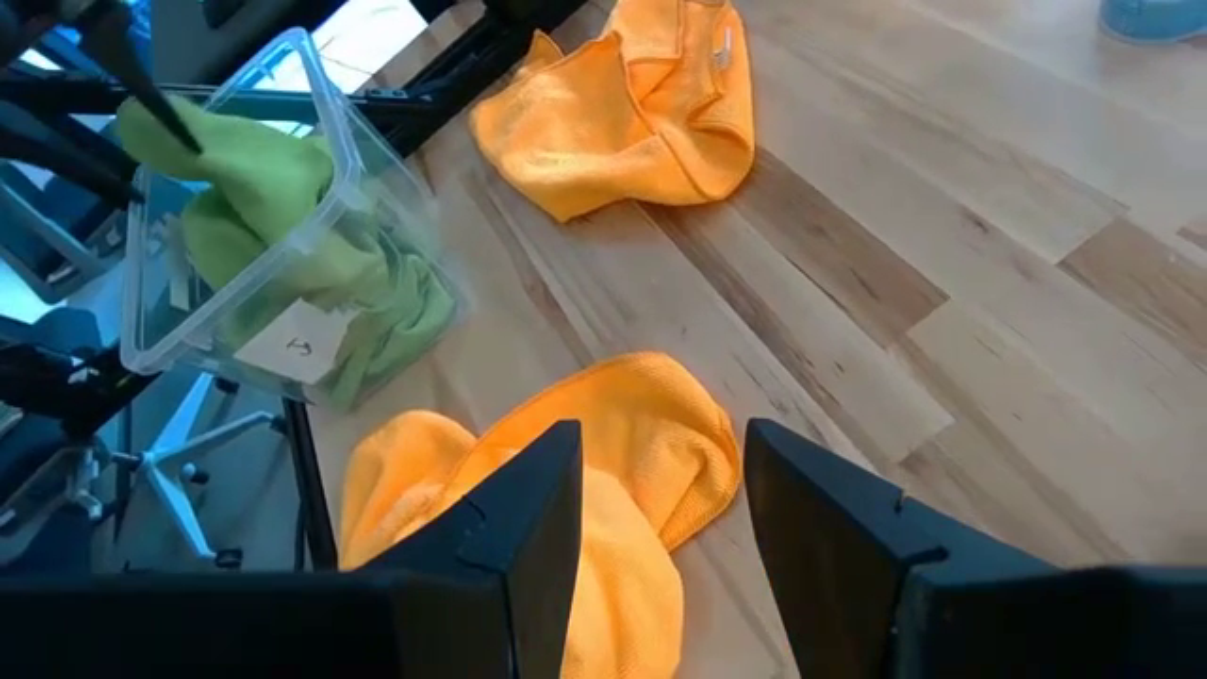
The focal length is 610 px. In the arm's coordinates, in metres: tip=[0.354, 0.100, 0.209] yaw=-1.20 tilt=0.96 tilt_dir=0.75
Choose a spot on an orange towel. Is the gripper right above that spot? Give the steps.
Orange towel: pixel (632, 430)
Where the gripper would land: (861, 587)
Offset right in the image ≈ -0.109 m
Offset up in the image ≈ 0.090 m
Image right, in the arm's axes = (cos(yaw), sin(yaw)) = (cos(-1.20), sin(-1.20)) = (0.362, -0.932)
Image up, in the arm's axes = (-sin(yaw), cos(yaw)) = (0.932, 0.362)
Move = offset right · image right + offset up · image up = -0.109 · (0.362, -0.932) + 0.090 · (0.932, 0.362) = (0.044, 0.134) m
New position = tip + move = (0.354, 0.100) + (0.044, 0.134) = (0.398, 0.234) m
Distance to move = √(0.044² + 0.134²) = 0.141 m
Lined up (within 0.02 m)? 0.141 ≥ 0.02, so no
